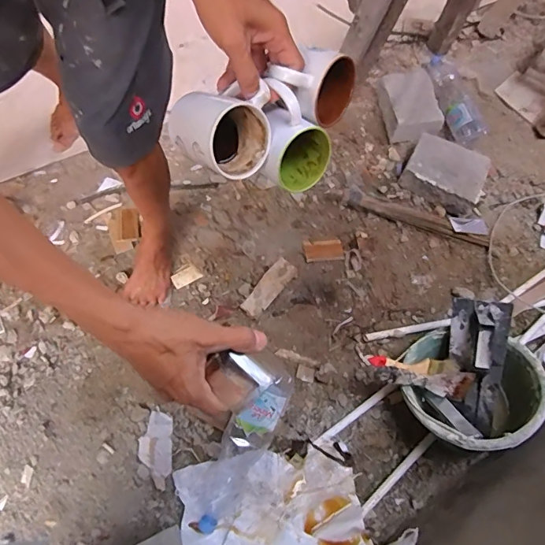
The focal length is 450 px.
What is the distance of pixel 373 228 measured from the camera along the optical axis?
1.19m

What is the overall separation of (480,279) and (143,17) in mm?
954

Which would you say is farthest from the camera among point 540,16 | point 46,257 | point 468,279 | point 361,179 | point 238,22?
point 540,16

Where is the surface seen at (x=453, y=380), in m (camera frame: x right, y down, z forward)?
(0.350, 0.208, 0.868)

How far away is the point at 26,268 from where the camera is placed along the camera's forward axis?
1.100ft

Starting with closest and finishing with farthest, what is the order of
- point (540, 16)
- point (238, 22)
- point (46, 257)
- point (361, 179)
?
1. point (46, 257)
2. point (238, 22)
3. point (361, 179)
4. point (540, 16)

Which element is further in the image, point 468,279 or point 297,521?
point 468,279

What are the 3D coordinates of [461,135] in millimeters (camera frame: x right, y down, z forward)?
(551, -400, 1304)

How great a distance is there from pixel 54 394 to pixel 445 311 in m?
0.92

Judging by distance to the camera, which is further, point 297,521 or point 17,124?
point 17,124

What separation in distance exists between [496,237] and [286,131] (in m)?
0.91

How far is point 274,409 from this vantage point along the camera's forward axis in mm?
836

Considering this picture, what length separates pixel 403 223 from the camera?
1.19m

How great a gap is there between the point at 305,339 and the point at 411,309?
0.27 meters

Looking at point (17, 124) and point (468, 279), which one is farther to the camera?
point (17, 124)

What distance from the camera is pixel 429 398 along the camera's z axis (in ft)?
2.95

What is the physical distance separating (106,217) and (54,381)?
0.43 m

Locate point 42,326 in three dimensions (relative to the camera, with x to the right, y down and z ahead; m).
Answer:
(-0.550, 0.129, 1.074)

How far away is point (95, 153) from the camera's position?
665 mm

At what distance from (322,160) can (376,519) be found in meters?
0.73

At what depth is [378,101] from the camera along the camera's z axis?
4.539 feet

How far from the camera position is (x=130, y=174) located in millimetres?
743

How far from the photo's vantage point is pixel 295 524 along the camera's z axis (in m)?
0.86
